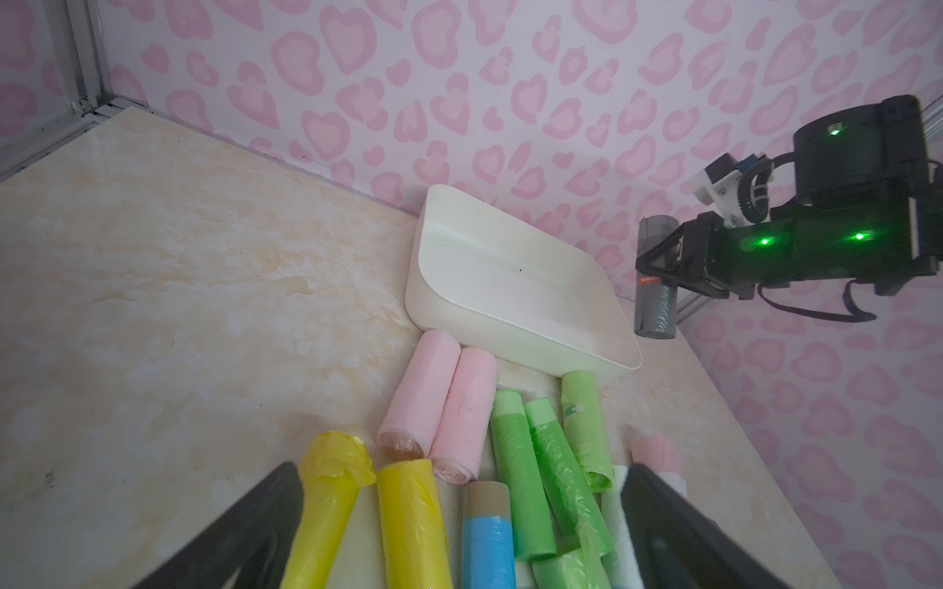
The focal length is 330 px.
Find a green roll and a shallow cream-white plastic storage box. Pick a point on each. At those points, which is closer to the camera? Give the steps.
Green roll: at (518, 473), depth: about 31.9 cm
Shallow cream-white plastic storage box: at (518, 293), depth: about 57.5 cm
Compare the depths: 31.9 < 57.5
Answer: green roll
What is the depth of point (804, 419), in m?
0.621
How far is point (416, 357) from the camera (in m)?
0.354
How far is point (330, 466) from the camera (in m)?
0.241
